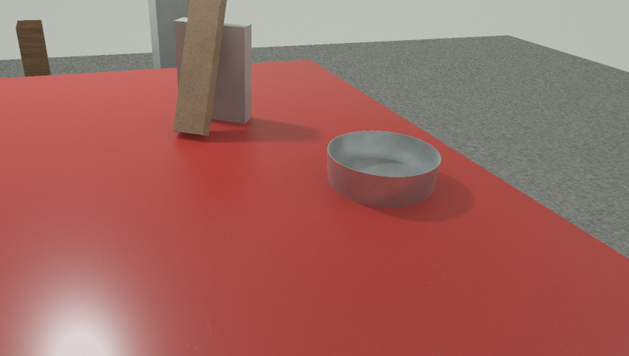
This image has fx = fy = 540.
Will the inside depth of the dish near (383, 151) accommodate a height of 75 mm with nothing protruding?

nope

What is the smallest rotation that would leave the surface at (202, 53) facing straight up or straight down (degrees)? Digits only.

65

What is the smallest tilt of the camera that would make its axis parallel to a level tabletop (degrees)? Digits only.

26

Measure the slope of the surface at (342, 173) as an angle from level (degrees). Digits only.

86

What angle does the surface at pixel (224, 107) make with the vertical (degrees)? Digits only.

0

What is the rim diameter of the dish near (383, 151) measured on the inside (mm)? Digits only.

141

